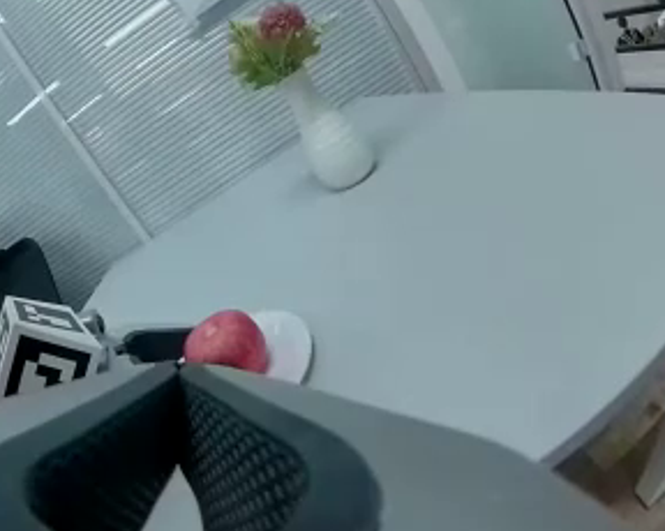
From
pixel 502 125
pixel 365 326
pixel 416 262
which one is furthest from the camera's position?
pixel 502 125

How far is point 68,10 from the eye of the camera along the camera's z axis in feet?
2.258

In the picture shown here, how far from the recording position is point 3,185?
820mm

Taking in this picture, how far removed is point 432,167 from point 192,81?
833 mm

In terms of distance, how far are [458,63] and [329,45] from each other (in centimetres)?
57.4

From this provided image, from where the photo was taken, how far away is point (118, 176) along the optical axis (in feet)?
3.165

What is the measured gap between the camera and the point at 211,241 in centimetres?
73.5

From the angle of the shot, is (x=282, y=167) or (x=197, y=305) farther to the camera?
(x=282, y=167)

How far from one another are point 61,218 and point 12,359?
3.543 feet

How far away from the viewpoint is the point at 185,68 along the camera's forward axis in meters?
0.909

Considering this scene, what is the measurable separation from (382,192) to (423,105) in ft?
1.048

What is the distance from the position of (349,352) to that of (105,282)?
0.901m

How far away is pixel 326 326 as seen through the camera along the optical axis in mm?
356

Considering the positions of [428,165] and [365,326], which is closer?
[365,326]

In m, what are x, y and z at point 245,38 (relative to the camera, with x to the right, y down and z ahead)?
(-0.104, -0.328, 0.430)

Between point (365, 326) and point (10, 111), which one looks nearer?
point (365, 326)

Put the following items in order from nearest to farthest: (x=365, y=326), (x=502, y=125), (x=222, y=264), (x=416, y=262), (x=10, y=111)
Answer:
(x=365, y=326) < (x=416, y=262) < (x=502, y=125) < (x=222, y=264) < (x=10, y=111)

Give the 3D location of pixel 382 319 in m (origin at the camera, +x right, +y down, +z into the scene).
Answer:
(0.044, 0.048, 0.331)

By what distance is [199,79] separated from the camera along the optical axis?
93.9cm

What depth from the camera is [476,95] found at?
0.600 m

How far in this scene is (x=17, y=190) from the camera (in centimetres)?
84.7

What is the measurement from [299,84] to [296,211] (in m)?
0.222

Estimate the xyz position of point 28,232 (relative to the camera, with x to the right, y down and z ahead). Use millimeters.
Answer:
(-1055, -81, 918)
